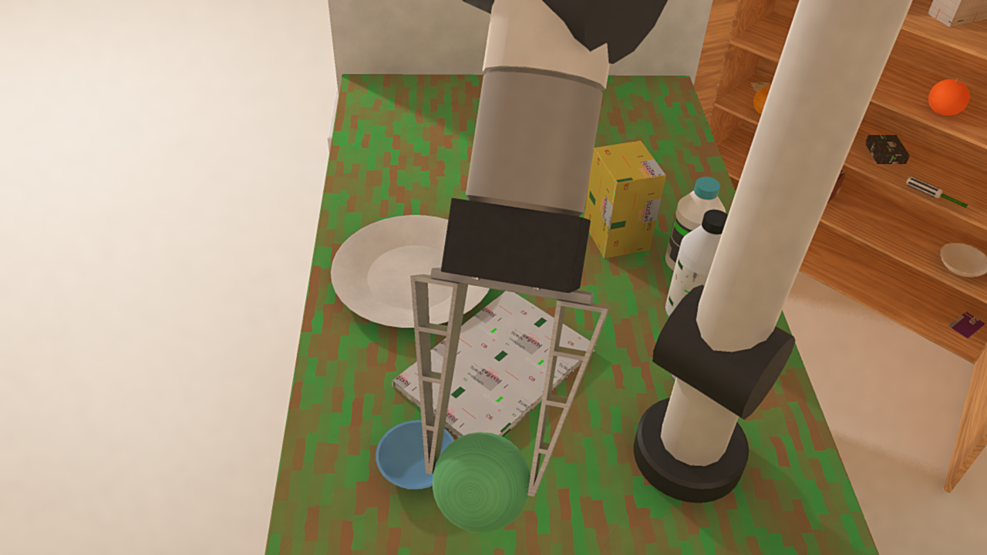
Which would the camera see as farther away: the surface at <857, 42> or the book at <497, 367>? The book at <497, 367>.
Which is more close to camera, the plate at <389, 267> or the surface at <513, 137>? The surface at <513, 137>.
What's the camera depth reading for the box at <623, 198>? ~108.4 centimetres.
